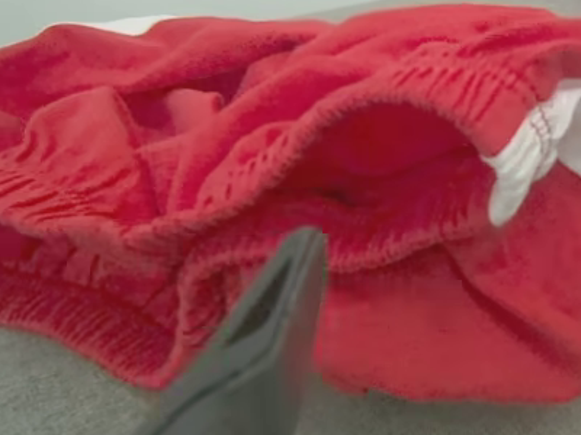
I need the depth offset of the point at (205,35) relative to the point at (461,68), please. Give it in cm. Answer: approximately 11.5 cm
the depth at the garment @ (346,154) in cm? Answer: approximately 14.6 cm
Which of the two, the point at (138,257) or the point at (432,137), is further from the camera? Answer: the point at (138,257)
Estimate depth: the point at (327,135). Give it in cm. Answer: approximately 14.0 cm
